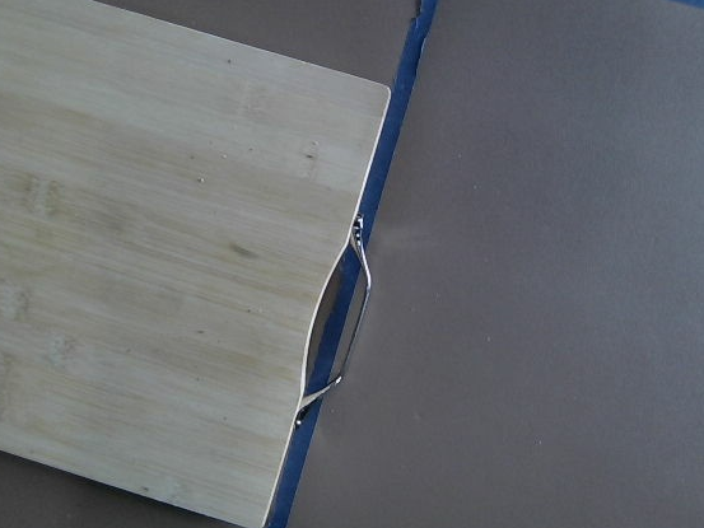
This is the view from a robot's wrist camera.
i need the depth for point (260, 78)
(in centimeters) Approx. 29.5 cm
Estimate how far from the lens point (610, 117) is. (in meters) Approx. 0.300 m
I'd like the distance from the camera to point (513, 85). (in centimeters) Approx. 30.0 cm
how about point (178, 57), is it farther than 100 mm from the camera Yes
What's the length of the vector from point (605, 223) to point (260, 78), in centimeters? Approx. 19.0 cm
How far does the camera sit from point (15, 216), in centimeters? Approx. 30.1 cm
